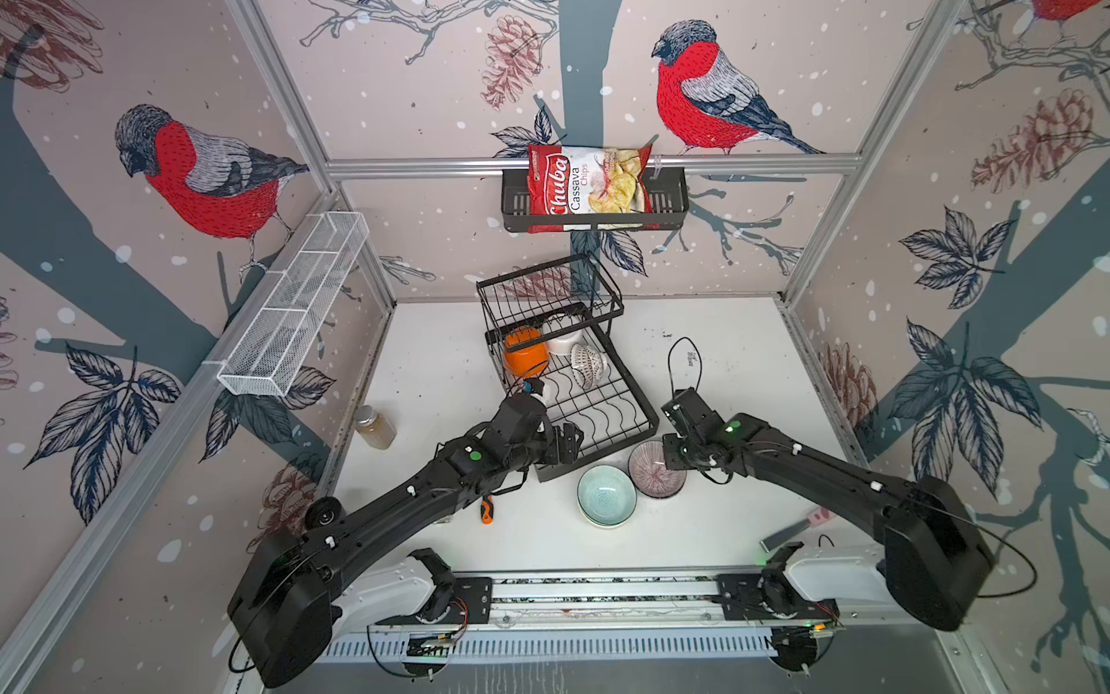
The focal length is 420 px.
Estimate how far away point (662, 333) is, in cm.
115.1
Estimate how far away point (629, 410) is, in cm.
97.5
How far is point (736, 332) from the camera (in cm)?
115.2
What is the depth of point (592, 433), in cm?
93.2
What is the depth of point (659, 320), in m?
1.188
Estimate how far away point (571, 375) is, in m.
1.051
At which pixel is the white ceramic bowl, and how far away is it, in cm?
(565, 343), 104.7 cm
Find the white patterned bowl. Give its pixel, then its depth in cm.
(584, 364), 104.6 cm
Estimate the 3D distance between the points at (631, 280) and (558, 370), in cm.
37.3
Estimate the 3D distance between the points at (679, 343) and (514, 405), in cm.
29.4
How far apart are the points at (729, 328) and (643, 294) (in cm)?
26.5
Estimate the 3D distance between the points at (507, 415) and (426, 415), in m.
0.466
